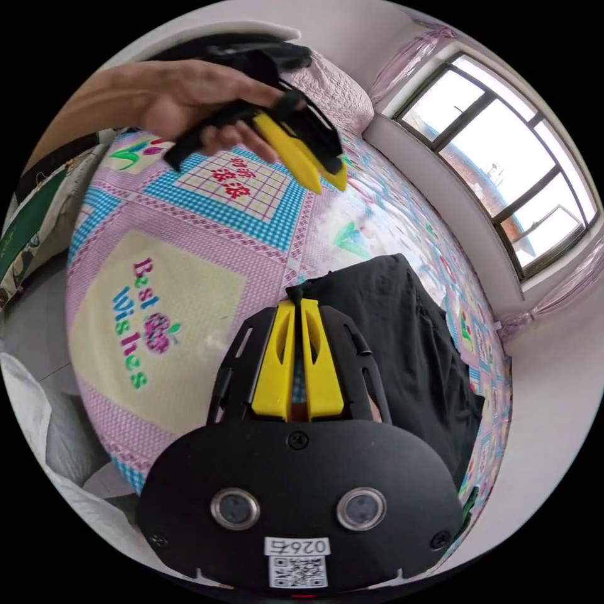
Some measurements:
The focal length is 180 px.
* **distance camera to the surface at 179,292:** 6.4 in
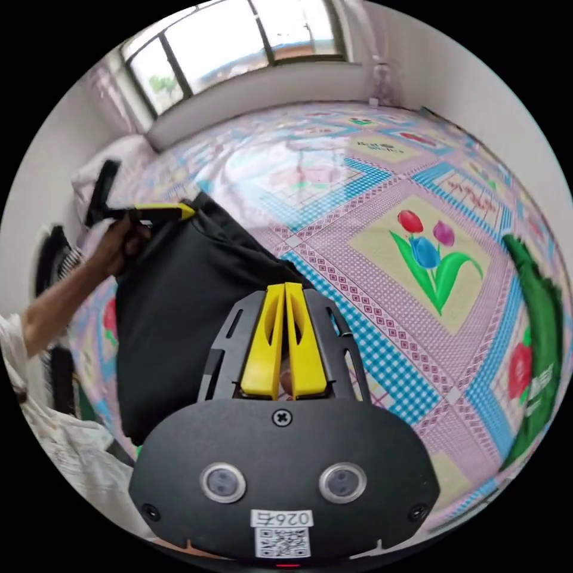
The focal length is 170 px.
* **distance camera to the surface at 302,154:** 14.0 in
